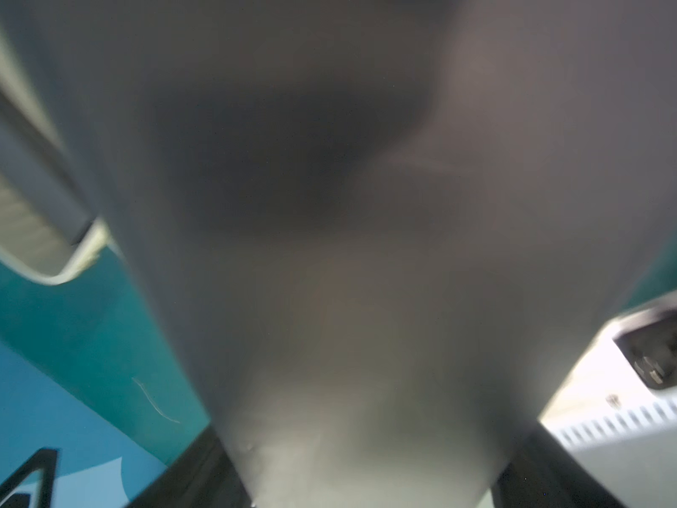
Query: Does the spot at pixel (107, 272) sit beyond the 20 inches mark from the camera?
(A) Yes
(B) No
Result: (B)
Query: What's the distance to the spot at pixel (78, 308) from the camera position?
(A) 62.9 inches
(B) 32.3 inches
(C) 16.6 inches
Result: (C)
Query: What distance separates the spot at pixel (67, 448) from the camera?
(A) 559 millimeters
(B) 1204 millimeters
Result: (A)
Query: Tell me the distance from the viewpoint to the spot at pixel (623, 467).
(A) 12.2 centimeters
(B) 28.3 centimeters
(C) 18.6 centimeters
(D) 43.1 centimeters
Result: (B)
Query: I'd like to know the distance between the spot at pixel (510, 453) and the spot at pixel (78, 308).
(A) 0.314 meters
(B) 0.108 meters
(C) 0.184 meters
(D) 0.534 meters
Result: (D)
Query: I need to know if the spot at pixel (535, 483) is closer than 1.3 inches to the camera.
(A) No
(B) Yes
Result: (A)
